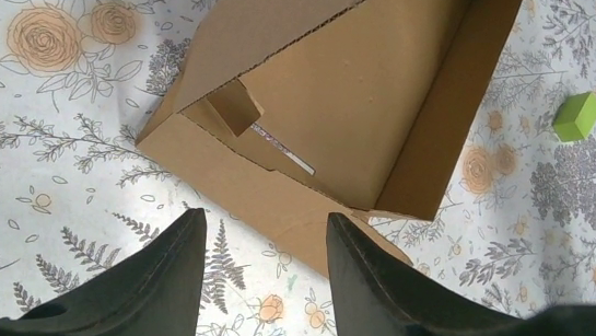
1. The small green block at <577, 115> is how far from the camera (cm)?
47.7 cm.
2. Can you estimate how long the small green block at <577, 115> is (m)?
0.057 m.
